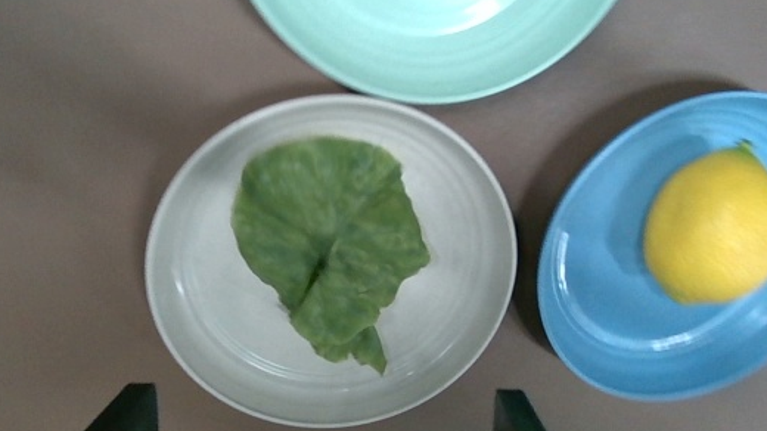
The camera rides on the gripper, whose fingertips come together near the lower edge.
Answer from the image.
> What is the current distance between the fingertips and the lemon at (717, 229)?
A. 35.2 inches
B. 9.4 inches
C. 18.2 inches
B
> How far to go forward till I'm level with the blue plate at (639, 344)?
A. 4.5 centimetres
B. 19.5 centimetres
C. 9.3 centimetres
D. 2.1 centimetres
B
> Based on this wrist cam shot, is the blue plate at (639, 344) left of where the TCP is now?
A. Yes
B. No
B
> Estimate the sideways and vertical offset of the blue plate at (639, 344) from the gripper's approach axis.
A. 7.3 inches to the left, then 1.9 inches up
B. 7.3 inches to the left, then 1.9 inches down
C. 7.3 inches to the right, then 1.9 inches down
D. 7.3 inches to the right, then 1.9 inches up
C
